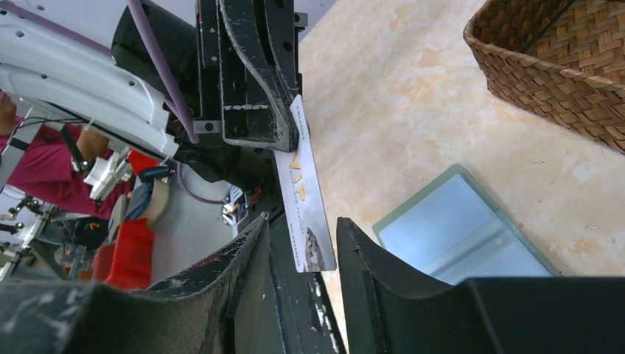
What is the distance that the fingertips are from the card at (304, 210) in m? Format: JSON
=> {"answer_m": 0.013}
